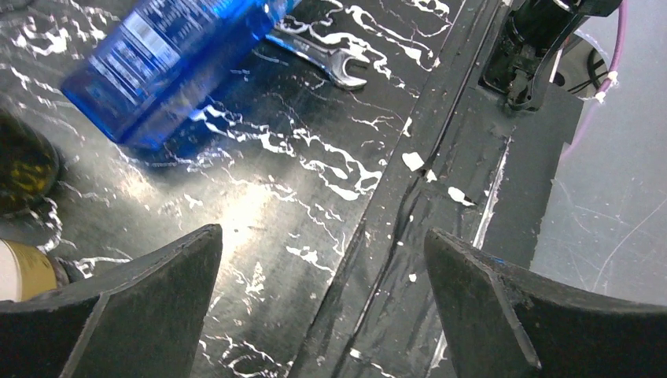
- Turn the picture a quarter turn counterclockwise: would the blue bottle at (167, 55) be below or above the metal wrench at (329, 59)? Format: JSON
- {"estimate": "below"}
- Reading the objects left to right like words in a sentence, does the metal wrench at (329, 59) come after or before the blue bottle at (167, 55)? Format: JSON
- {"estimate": "after"}
